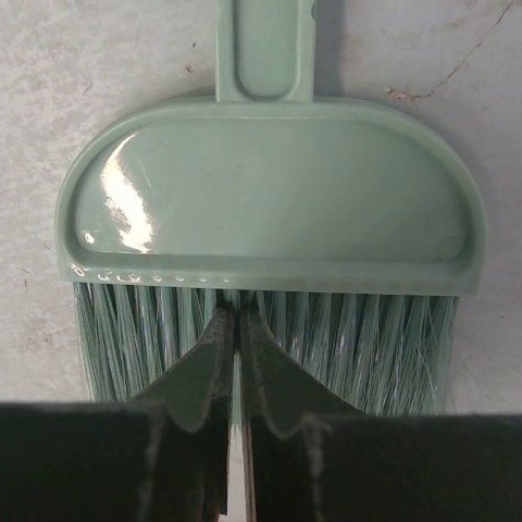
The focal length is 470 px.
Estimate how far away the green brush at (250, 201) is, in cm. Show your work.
Actual size ≈ 11.6 cm
Endpoints: (59, 192), (483, 214)
Size in pixels = √((483 − 59)² + (214 − 192)²) = 425 px
Distance = focal length × actual size / size in pixels = 470 × 11.6 / 425 = 12.8 cm
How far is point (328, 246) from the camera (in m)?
0.134
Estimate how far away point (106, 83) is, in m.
0.122
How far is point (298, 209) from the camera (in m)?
0.129
